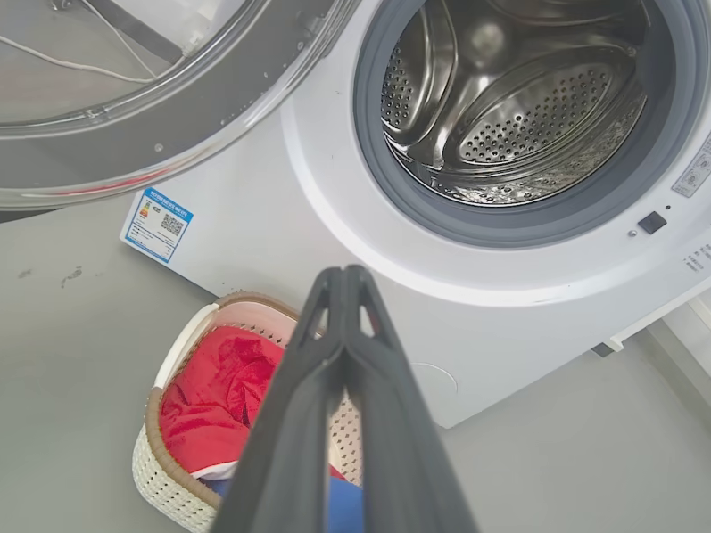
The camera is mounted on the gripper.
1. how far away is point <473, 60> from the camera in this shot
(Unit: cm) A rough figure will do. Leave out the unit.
76
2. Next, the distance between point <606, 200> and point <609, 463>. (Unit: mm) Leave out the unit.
816
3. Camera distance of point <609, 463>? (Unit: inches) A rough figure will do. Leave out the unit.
40
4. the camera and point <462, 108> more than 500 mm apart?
yes
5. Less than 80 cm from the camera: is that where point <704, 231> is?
yes
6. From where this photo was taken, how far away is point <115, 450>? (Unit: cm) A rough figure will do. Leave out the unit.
49
